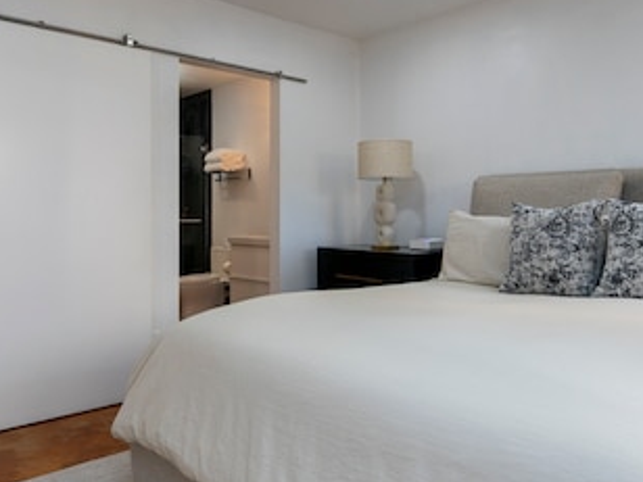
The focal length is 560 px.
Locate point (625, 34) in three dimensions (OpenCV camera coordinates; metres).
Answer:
(1.65, -1.12, 2.90)

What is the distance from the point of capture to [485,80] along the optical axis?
359 cm

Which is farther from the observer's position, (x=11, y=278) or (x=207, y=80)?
(x=207, y=80)

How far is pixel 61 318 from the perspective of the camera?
3.14 m

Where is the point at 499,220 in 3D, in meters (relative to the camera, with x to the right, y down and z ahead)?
(0.95, -0.12, 2.91)

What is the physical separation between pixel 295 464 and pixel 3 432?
7.64 feet

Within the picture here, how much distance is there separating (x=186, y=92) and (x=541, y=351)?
5.52 meters

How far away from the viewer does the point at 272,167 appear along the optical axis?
412 centimetres

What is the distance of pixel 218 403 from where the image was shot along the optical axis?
1.59m

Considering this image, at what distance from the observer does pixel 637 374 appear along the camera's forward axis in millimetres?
1112

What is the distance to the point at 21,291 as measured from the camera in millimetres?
3006

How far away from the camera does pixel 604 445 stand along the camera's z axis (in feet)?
2.84

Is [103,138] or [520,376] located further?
[103,138]

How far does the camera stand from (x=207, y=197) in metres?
6.07

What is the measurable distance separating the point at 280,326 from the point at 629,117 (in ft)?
7.67

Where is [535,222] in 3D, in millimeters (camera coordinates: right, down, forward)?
(1000, -92, 2551)

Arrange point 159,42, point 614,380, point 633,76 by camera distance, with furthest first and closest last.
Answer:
point 159,42, point 633,76, point 614,380

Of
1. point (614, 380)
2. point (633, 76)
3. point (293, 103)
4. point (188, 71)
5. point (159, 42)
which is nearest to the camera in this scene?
point (614, 380)

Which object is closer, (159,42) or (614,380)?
(614,380)

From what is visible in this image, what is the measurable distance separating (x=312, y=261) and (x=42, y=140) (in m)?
2.02

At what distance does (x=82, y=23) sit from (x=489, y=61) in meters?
2.47

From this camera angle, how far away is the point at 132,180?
132 inches

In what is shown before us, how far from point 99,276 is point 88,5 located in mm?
1533
